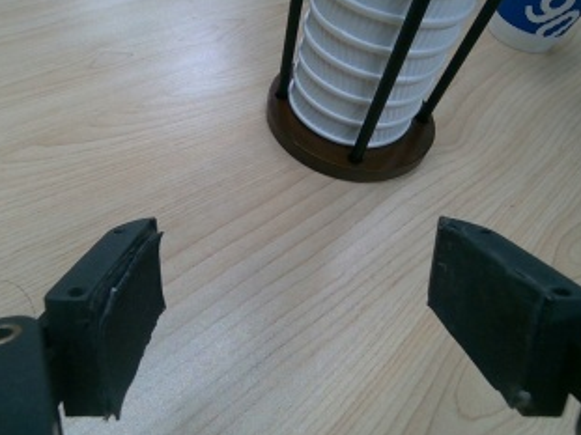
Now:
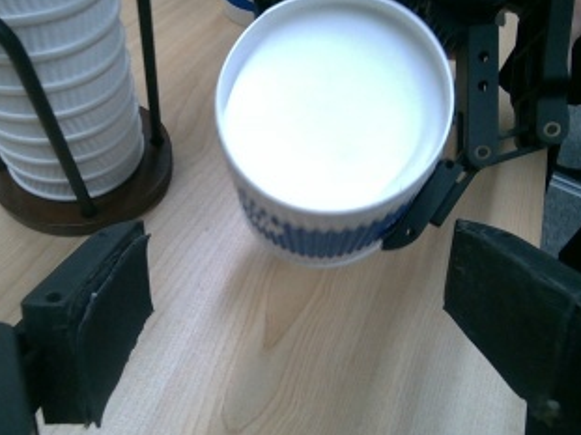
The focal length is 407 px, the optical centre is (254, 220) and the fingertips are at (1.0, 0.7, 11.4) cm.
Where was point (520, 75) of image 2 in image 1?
out of view
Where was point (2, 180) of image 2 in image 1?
[279, 107]
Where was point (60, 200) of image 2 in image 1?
[332, 140]
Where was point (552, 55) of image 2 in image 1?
out of view
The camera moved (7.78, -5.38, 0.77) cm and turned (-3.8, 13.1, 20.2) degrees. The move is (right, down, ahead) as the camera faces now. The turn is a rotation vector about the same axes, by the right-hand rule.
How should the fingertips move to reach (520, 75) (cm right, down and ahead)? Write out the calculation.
Match in image 1: out of view, so can't triangulate
Depth ≈ 15.0 cm
Right of the camera = (x − centre x) × depth / focal length = (520 − 254) × 15.0 / 407 = 9.8 cm
Down from the camera = (y − centre y) × depth / focal length = (75 − 220) × 15.0 / 407 = -5.3 cm
Offset = (right, down, depth) − fingertips = (9.8, -5.3, 15.0) − (1.0, 0.7, 11.4) = (8.8, -6.0, 3.6) cm
If I closed now, would that point be between the fingertips? no
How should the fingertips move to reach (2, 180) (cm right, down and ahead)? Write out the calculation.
Match in image 1: (279, 107)
Lens distortion: small
Without the rotation = (279, 107) rotated by (3.8, -13.1, -20.2) degrees = (139, 90)
Shift in x = 139 − 2 = 137 px
Pixels from centre = 139 − 254 = -115 px
Depth = (focal length × move right − pixels from centre × move ahead) / shift = (407 × 7.78 − (-115) × 0.77) / 137 = (3166.46 − (-88.55)) / 137 = 3255.01 / 137 = 23.8 cm
Right of the camera ≈ -14.9 cm
Down from the camera ≈ -2.4 cm
Offset = (right, down, depth) − fingertips = (-14.9, -2.4, 23.8) − (1.0, 0.7, 11.4) = (-15.9, -3.1, 12.4) cm
If I closed now, would that point be between the fingertips? no
